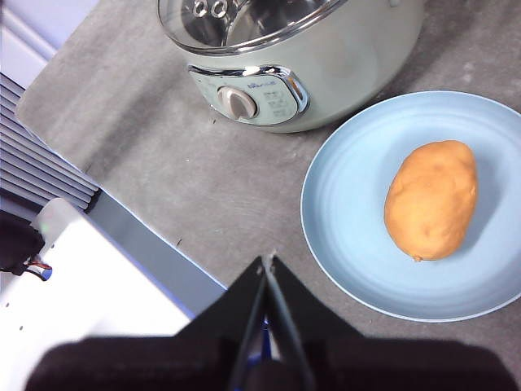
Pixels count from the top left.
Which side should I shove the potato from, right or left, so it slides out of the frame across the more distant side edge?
right
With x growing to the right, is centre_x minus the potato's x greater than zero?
no
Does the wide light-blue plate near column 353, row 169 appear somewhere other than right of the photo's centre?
no
